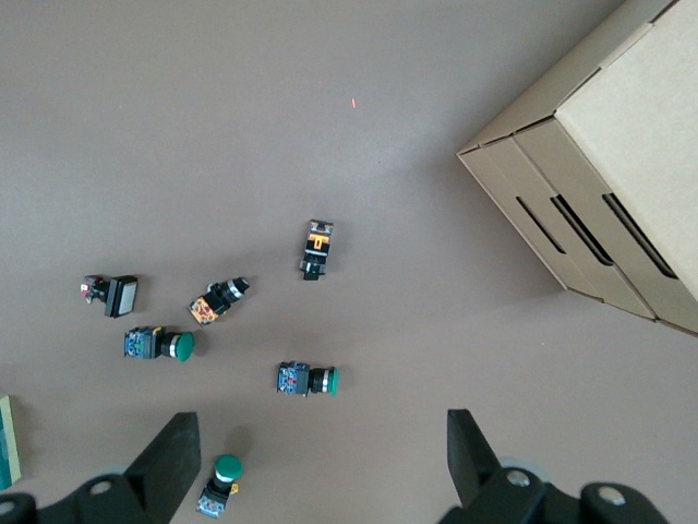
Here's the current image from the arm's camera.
Is the cardboard box at <592, 150> inside 60cm of the manipulator's finger tips? yes
